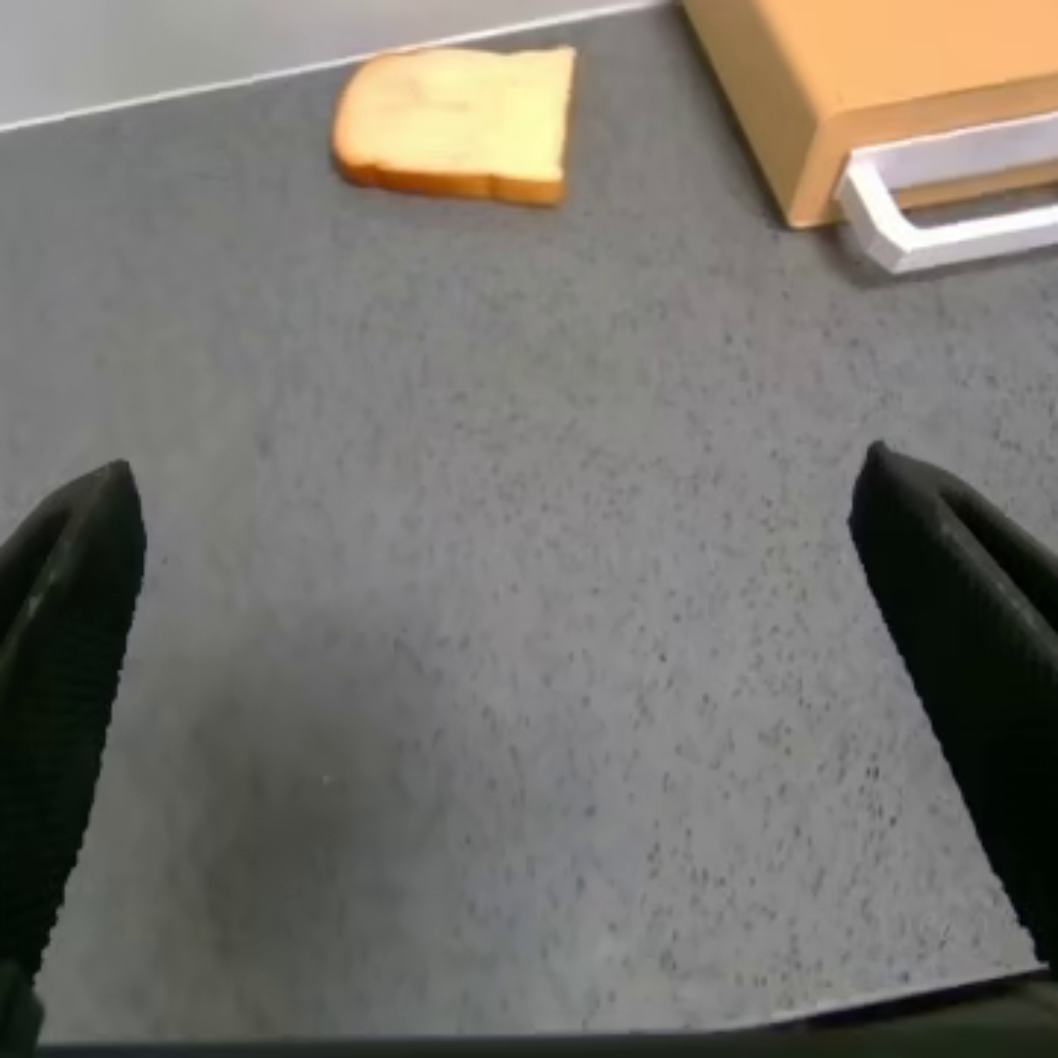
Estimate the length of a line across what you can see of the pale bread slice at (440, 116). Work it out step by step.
Actual size: about 13.0 cm
Edges: (338, 108), (566, 127)
Size in the image = sqrt((566 - 338)^2 + (127 - 108)^2) = 229 px
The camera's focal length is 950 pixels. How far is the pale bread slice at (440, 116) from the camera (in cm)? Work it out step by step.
Distance = focal length * actual size / size in the image = 950 * 13.0 / 229 = 53.9 cm
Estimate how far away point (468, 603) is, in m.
0.418
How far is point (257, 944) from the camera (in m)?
0.362
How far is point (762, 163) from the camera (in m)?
0.501
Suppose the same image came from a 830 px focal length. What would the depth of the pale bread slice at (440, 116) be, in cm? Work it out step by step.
Distance = focal length * actual size / size in the image = 830 * 13.0 / 229 = 47.1 cm
